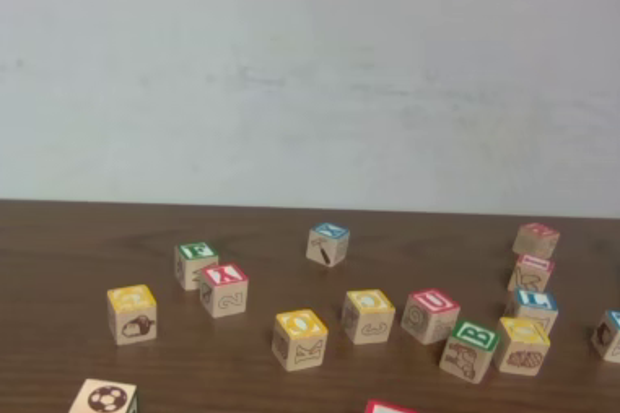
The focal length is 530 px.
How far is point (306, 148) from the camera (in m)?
0.608
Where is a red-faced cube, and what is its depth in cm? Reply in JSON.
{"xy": [223, 280], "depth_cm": 41.7}
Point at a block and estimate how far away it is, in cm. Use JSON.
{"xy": [104, 408], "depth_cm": 28.9}
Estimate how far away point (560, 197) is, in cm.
67.4
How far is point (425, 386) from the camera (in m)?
0.374
